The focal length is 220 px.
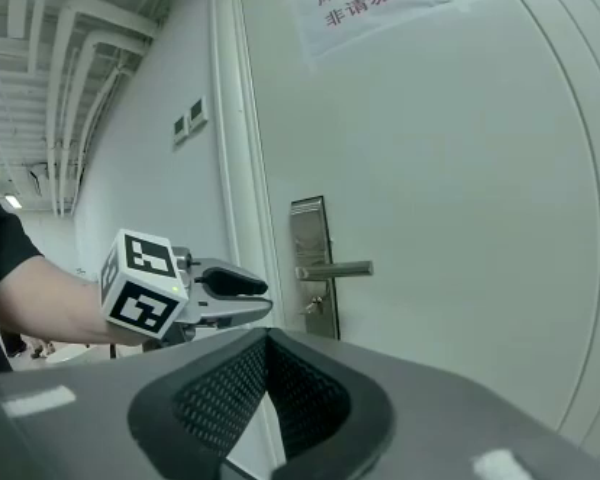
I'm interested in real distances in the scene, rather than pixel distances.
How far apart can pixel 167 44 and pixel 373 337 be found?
134.9cm

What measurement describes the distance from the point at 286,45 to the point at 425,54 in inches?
11.96

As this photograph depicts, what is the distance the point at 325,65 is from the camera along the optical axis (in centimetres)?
35.6

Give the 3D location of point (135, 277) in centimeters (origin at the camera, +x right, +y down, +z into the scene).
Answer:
(-13.6, 3.4, 15.3)

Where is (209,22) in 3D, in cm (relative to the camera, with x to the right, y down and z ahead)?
(-29.5, -74.8, 50.8)

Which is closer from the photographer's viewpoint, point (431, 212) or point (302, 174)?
point (431, 212)

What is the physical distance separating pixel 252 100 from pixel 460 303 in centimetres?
58.5

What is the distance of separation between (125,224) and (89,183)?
5.906 feet

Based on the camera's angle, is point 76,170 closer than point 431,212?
No

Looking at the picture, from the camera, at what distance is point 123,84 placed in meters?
1.05

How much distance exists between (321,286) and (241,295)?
0.548 feet

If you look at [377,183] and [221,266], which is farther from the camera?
[377,183]

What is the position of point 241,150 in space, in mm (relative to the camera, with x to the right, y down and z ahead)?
(-136, -211, 475)

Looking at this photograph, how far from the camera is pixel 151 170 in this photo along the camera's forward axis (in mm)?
793

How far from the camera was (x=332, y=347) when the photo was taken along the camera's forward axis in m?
0.09

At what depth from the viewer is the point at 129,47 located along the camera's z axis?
28.97 inches

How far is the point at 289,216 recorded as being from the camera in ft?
1.47

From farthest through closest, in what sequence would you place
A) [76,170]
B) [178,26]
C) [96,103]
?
[76,170] → [96,103] → [178,26]

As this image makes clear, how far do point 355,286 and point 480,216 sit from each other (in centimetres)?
22.9

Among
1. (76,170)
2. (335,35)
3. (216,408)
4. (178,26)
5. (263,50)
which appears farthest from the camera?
(76,170)

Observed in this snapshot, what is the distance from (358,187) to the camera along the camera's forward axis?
36.6 centimetres

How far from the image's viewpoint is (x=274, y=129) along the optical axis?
0.44 m

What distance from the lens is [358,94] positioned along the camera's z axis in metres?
0.34
